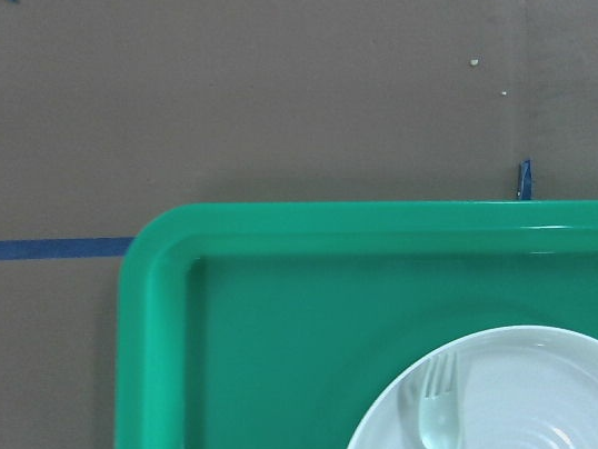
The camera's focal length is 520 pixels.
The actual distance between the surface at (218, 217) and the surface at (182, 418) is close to 3.6 inches.
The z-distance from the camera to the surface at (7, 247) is 9.5 inches.
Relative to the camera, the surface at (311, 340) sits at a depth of 9.0 inches.
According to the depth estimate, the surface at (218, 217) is 8.1 inches from the camera.
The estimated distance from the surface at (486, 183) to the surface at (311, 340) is 4.5 inches.
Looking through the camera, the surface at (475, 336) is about 8.6 inches away.
